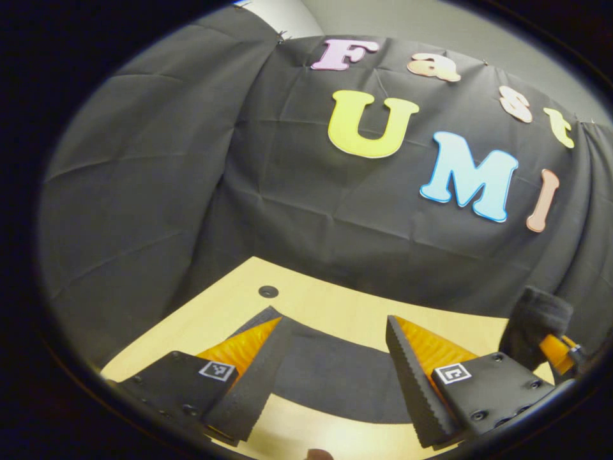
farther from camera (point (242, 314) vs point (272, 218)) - Point (272, 218)
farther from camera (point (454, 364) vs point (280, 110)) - Point (280, 110)
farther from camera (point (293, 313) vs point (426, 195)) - Point (426, 195)
